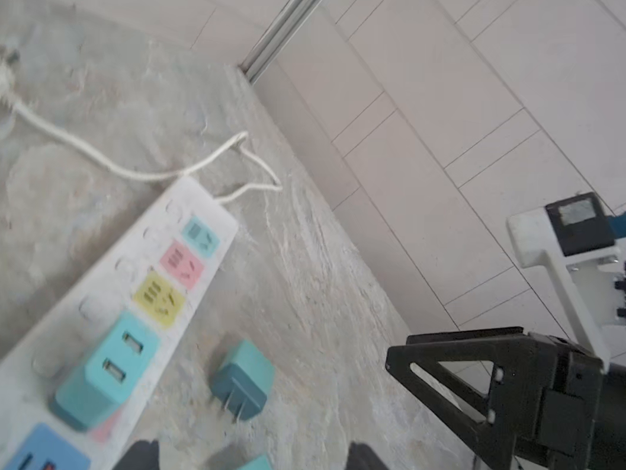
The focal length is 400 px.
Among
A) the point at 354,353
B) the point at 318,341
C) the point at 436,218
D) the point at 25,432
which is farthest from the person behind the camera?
the point at 436,218

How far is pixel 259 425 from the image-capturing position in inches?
12.78

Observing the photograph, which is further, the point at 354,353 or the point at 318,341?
the point at 354,353

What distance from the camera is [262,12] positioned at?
2.203ft

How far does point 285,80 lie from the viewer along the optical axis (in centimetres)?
76.6

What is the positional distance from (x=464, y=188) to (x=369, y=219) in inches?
6.30

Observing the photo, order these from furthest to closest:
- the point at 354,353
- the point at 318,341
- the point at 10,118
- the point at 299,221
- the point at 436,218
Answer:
the point at 436,218 > the point at 299,221 > the point at 354,353 > the point at 318,341 > the point at 10,118

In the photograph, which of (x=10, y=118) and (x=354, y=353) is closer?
(x=10, y=118)

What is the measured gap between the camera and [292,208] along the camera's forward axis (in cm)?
57.2

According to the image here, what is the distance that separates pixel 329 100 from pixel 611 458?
620 millimetres

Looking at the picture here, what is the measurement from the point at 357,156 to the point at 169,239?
1.560 ft

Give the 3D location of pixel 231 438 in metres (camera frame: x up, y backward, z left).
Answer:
(-0.143, -0.297, 0.063)

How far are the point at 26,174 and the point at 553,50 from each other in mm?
658

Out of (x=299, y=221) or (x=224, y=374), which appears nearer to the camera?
(x=224, y=374)

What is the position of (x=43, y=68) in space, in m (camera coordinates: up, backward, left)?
(0.153, -0.352, 0.265)

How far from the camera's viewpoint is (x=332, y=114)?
29.02 inches

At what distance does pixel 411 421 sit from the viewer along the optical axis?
0.498 m

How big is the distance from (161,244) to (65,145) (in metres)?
0.126

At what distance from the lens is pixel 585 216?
0.257 metres

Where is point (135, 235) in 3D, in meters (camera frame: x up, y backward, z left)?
(0.000, -0.292, 0.139)

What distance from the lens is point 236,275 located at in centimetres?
40.2

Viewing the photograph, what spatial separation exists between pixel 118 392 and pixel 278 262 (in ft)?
0.981

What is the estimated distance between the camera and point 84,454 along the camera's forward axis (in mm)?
190
